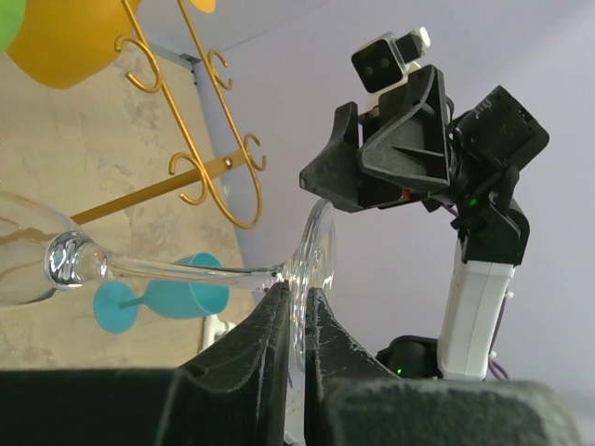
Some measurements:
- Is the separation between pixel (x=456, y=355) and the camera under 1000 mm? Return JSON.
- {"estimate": true}
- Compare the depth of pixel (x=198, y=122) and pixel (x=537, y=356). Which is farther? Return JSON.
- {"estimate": "pixel (x=198, y=122)"}
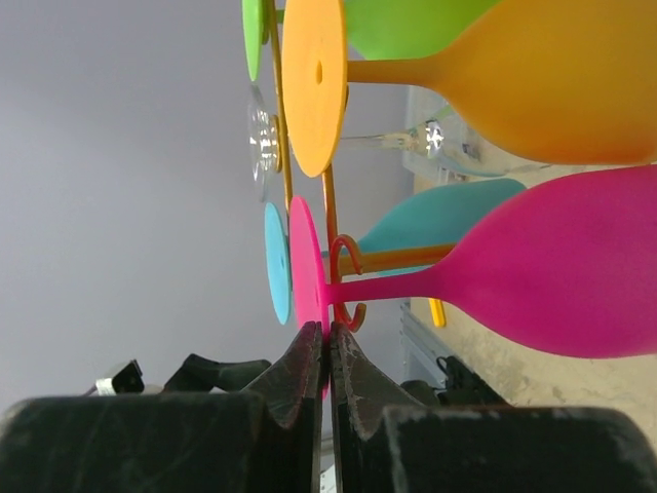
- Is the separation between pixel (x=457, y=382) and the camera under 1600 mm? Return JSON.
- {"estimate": true}
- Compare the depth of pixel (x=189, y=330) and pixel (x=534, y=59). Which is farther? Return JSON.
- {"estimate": "pixel (x=189, y=330)"}
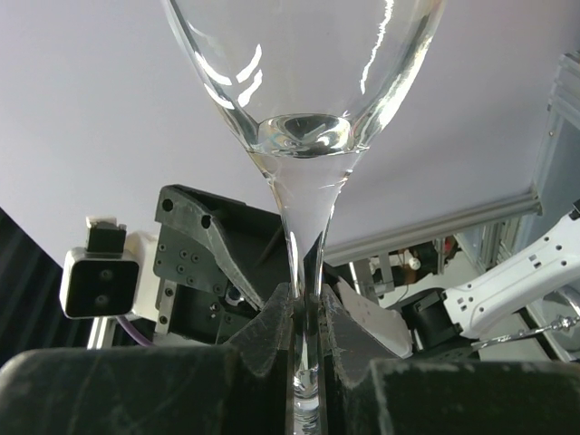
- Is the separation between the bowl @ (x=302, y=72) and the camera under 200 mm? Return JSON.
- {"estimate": true}
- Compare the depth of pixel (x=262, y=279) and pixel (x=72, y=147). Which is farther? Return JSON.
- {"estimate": "pixel (x=72, y=147)"}
